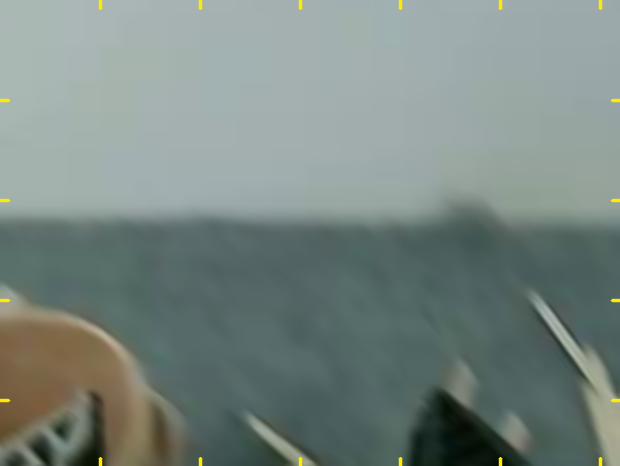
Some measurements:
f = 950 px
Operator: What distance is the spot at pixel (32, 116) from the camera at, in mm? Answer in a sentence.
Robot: It's about 526 mm away.
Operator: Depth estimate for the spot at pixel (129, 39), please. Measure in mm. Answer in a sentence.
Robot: It's 491 mm away.
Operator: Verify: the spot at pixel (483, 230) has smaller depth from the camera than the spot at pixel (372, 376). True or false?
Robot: False.
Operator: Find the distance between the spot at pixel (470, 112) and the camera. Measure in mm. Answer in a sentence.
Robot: I'd say 504 mm.
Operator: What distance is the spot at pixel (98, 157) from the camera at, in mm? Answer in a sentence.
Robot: I'd say 539 mm.
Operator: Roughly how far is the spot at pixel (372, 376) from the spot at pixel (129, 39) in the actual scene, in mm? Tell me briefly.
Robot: Estimated: 214 mm.
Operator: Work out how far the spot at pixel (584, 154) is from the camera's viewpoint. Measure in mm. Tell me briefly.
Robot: Approximately 515 mm.
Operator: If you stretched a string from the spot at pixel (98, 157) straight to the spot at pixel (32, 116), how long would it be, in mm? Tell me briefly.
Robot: About 43 mm apart.
